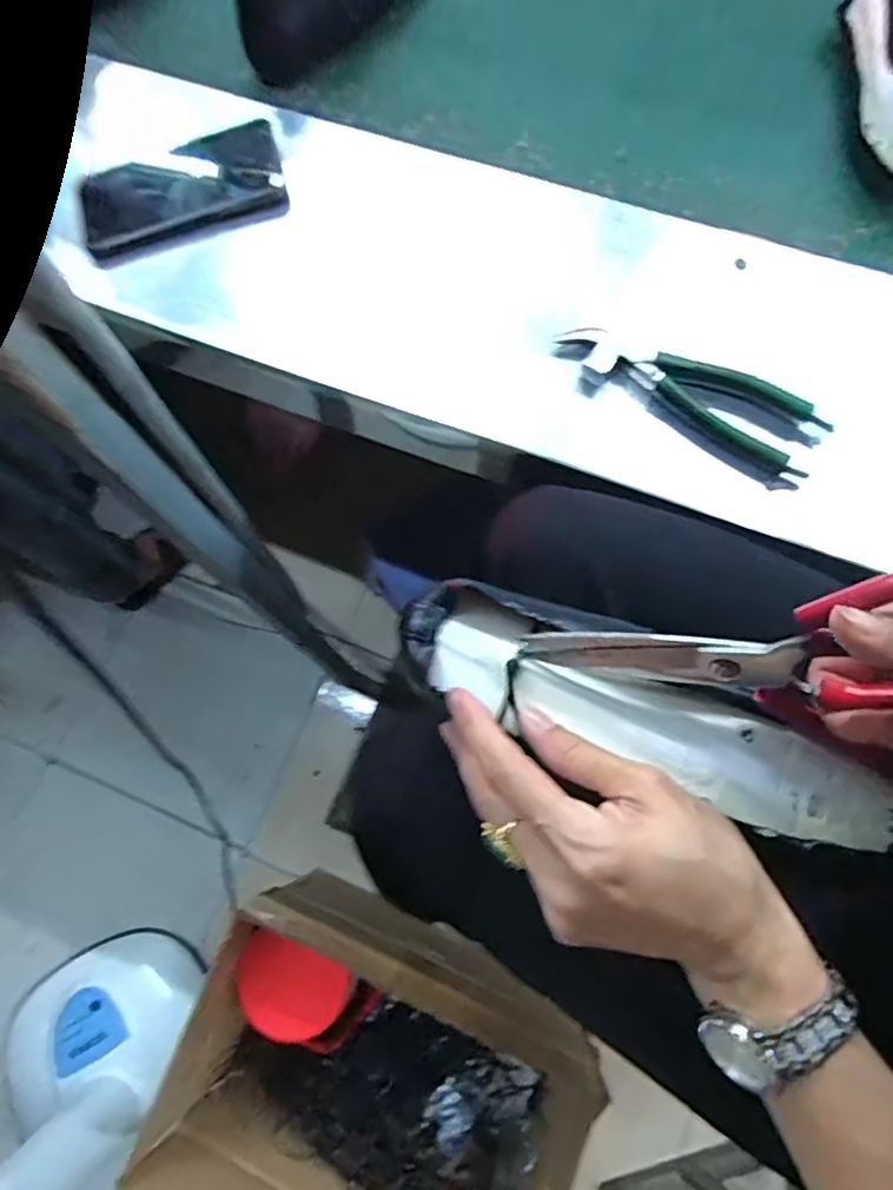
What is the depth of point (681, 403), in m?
0.453
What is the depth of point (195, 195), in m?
0.518
